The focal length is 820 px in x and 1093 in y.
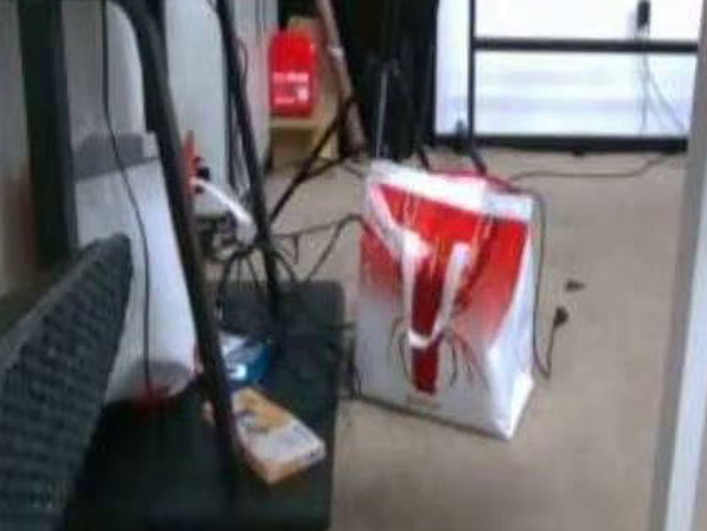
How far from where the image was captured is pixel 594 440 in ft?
4.543

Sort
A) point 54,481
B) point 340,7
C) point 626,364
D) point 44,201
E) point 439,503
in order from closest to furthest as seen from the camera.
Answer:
point 54,481 → point 44,201 → point 439,503 → point 626,364 → point 340,7

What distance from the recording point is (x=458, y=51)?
9.606ft

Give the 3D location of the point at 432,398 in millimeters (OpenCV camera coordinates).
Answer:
(137, 170, 1406)

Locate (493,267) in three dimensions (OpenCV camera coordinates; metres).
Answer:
(0.225, 0.002, 1.313)

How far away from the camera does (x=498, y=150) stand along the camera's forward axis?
2.997 metres

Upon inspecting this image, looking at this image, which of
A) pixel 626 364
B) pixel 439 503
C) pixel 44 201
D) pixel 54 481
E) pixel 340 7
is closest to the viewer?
pixel 54 481

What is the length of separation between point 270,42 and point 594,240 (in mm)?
1070

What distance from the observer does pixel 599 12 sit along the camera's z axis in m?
2.903

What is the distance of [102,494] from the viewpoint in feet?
3.611

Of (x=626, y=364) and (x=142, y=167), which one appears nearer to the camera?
(x=142, y=167)

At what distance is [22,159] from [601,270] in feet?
4.601

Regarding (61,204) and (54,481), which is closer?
(54,481)

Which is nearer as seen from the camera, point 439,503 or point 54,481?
point 54,481

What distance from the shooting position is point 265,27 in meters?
2.688

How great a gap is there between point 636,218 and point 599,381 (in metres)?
0.965

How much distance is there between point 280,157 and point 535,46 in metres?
0.888

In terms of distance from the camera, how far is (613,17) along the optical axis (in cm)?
290.5

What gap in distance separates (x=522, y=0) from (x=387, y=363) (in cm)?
177.6

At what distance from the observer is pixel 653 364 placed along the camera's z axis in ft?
5.284

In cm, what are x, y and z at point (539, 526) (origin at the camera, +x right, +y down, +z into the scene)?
(27.0, 28.4, 119.1)

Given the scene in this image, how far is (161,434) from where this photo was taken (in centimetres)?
120.9

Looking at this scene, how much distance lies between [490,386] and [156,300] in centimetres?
55.0
